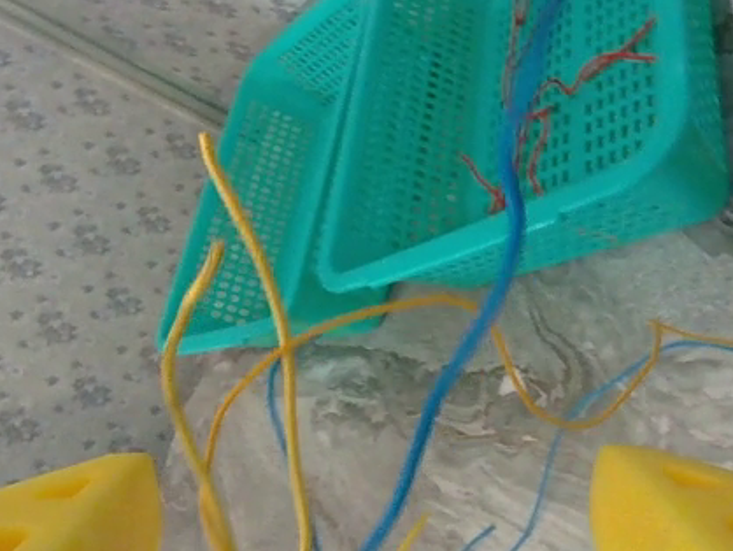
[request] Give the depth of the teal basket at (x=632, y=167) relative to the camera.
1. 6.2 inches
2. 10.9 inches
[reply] 2.
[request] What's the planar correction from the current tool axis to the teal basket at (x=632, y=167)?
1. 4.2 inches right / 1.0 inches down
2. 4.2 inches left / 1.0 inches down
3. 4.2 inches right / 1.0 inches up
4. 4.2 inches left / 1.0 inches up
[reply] 1.
